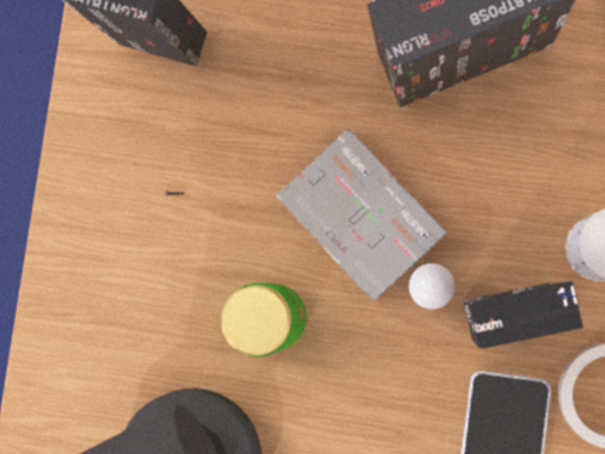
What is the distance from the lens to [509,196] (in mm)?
1092

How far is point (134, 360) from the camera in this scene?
3.689ft

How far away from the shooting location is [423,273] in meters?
1.060

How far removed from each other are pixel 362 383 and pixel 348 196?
0.180 metres

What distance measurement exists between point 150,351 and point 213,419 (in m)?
0.100

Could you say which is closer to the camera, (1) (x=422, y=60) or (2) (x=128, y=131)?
(1) (x=422, y=60)

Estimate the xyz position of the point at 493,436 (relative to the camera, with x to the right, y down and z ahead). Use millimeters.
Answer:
(180, 197, 1074)

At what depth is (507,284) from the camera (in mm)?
1088

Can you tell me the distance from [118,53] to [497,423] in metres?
0.517

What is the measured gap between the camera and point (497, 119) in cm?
109.8

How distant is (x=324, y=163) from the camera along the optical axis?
1.092 meters

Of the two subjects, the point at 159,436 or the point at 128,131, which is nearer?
the point at 159,436

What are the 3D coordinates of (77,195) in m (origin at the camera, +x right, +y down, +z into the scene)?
(-0.223, -0.031, 1.140)

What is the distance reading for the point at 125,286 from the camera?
112.9 centimetres

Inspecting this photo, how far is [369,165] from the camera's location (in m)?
1.087

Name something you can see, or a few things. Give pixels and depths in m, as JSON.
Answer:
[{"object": "jar", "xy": [263, 318], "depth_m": 0.992}, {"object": "box", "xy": [473, 17], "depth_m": 0.904}]

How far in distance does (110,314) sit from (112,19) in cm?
30.1
